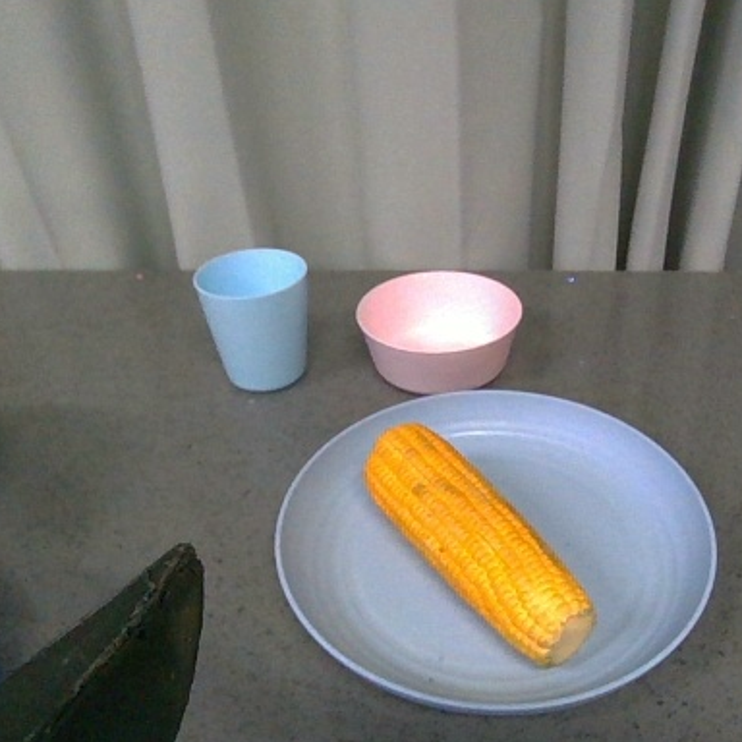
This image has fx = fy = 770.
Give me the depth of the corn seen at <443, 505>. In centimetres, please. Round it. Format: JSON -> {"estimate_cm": 38}
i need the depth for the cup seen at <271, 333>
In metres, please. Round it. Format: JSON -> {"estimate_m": 0.52}
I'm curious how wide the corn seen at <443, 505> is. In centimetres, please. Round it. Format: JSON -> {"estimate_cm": 5}
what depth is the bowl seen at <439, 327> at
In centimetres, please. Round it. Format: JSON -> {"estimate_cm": 60}
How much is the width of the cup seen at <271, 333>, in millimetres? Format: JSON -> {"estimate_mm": 65}
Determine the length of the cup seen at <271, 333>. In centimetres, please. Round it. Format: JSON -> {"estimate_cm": 10}
